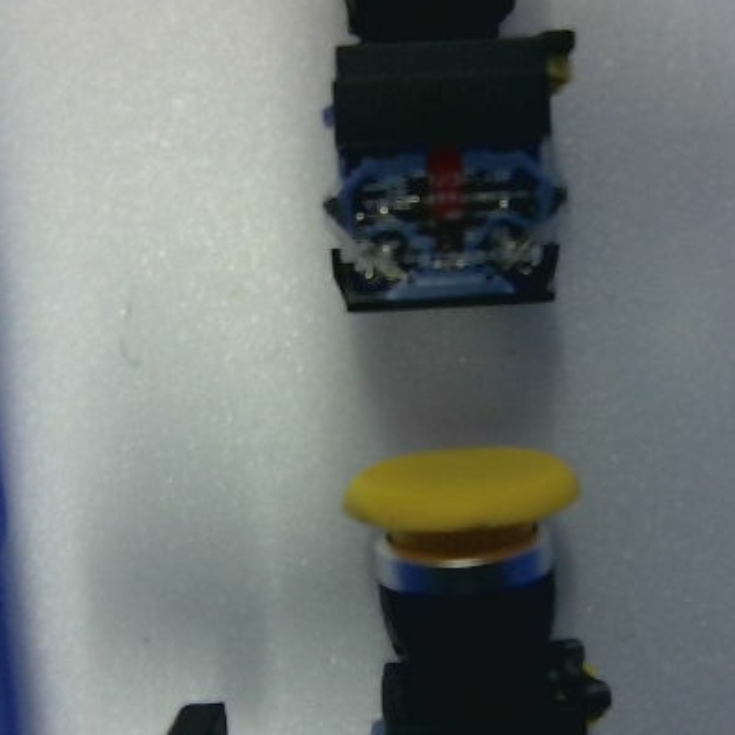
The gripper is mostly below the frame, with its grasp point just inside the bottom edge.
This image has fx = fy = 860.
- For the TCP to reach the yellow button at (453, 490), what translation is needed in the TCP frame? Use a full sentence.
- To bring the fingertips to the yellow button at (453, 490), the gripper must move 0.9 cm left, 4.7 cm up and 1.7 cm back.
